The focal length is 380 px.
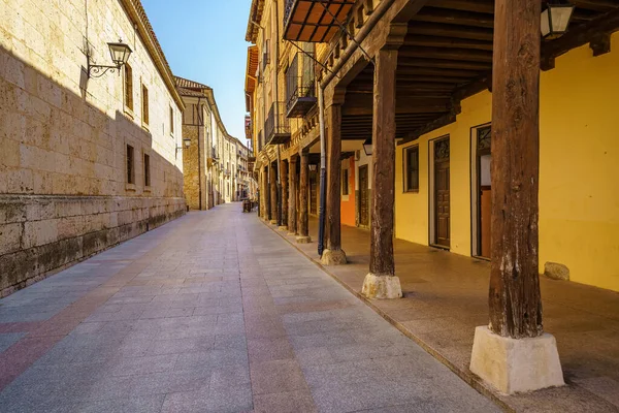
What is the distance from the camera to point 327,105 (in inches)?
279

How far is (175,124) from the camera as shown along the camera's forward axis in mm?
23422

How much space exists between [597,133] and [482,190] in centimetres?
260

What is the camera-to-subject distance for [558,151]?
17.7 feet

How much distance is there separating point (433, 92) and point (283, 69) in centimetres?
791

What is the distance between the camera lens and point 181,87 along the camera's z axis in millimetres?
34656

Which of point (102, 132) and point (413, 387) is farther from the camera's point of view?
point (102, 132)

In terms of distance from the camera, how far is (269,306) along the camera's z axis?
4.65 meters

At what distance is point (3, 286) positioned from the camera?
514 cm

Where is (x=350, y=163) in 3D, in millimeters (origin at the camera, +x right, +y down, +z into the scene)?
(1571, -1650, 14812)

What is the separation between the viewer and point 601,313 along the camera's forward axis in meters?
3.86

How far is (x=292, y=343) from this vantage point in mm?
3465

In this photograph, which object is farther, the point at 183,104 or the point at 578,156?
the point at 183,104

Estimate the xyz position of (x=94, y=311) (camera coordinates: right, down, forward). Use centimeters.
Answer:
(-254, 123, 453)

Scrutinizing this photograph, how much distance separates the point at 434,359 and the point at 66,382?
278 centimetres

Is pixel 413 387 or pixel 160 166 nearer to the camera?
pixel 413 387

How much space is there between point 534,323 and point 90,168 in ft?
29.5

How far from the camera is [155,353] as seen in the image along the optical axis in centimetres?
328

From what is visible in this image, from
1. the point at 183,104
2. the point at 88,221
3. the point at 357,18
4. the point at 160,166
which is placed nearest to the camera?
the point at 357,18

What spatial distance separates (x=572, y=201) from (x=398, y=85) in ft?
11.0

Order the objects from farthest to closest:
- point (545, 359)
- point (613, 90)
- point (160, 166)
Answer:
1. point (160, 166)
2. point (613, 90)
3. point (545, 359)

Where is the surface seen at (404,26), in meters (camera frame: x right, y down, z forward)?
(1.09, -2.05, 4.38)

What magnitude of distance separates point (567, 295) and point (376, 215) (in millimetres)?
2432
